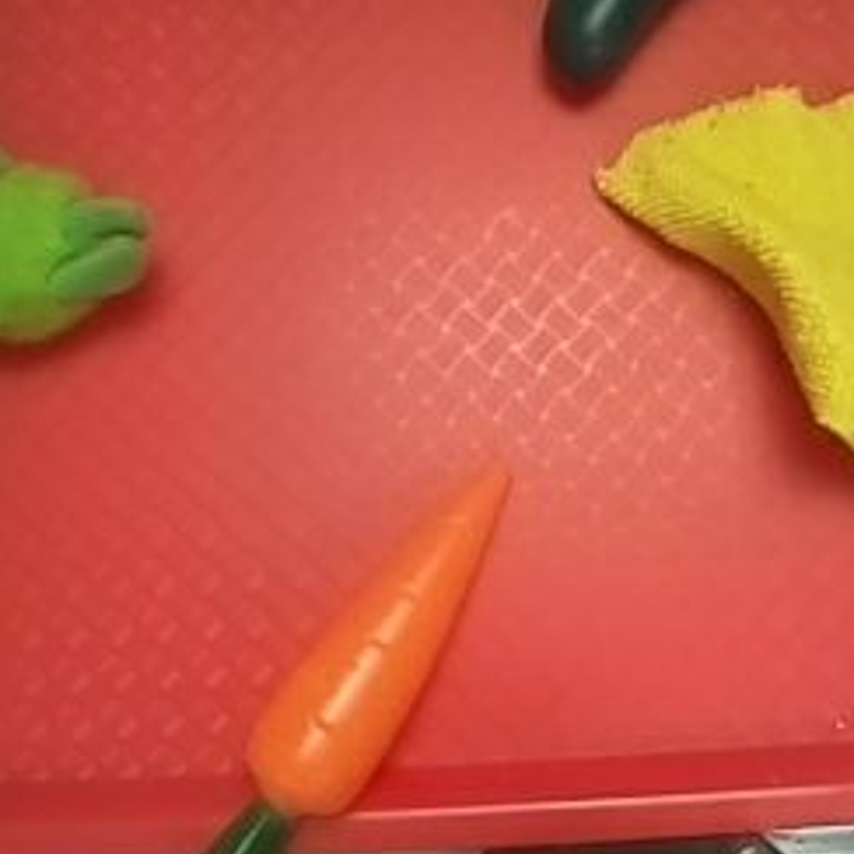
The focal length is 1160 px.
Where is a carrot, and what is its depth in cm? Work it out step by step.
Location: (383, 656)
Edge pixels: (300, 665), (397, 734)
Apparent size = sqrt((397 - 300)**2 + (734 - 665)**2) = 119 px
True size ~ 2.6 cm
Distance from the camera = focal length * true size / apparent size = 1160 * 2.6 / 119 = 25.3 cm
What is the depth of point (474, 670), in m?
0.28
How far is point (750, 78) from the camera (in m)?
0.29
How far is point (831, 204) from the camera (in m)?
0.28
